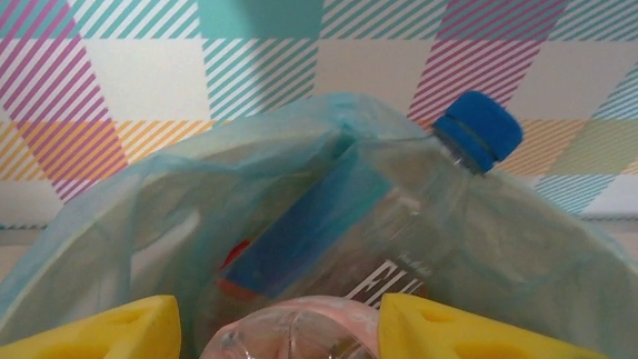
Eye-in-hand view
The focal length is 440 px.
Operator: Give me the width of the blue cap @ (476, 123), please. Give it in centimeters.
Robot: 2.9cm or so.
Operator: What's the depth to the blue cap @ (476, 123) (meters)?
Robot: 0.170m or so.
